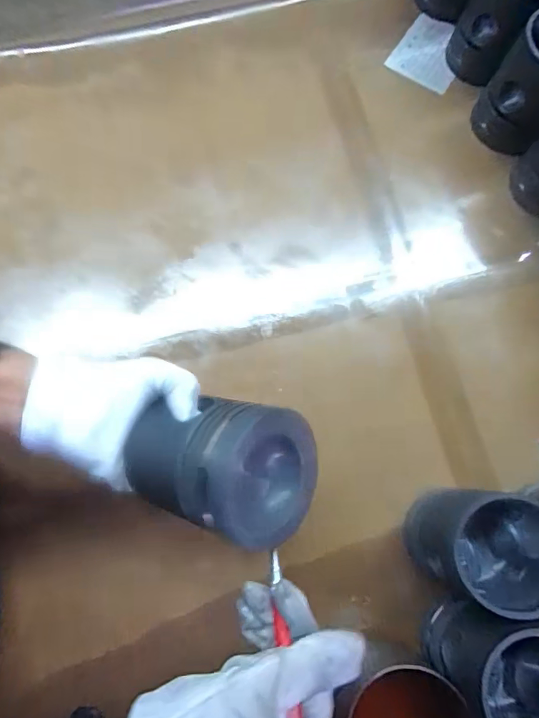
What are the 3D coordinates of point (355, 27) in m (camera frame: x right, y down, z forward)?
(0.112, -0.447, 0.632)

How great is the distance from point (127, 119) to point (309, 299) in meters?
0.334

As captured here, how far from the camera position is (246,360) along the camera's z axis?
491 millimetres

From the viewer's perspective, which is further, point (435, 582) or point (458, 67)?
point (458, 67)

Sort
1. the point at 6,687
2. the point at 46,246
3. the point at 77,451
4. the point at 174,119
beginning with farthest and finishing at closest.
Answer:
the point at 174,119 > the point at 46,246 > the point at 6,687 > the point at 77,451

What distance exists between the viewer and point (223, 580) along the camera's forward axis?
43.5cm

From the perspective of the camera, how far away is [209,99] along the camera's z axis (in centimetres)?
58.1

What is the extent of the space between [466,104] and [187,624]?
0.704 m

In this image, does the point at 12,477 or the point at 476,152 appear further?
the point at 476,152

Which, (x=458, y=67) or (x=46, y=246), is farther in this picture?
(x=458, y=67)

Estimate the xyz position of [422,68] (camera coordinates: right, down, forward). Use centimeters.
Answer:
(19.6, -37.9, 61.9)

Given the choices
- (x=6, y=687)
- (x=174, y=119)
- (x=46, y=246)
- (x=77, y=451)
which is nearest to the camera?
(x=77, y=451)

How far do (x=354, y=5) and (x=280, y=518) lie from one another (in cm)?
68.8

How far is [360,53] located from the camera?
62.6 cm

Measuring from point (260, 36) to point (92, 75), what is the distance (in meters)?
0.231

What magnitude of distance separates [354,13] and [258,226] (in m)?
0.359

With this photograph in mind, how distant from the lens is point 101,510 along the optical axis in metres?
0.442

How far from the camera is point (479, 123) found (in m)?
0.585

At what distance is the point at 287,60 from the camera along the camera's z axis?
23.98 inches

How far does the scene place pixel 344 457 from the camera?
0.467 meters

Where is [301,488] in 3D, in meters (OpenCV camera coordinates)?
(0.019, 0.087, 0.293)

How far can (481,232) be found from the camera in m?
0.557

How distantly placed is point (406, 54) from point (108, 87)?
394 millimetres
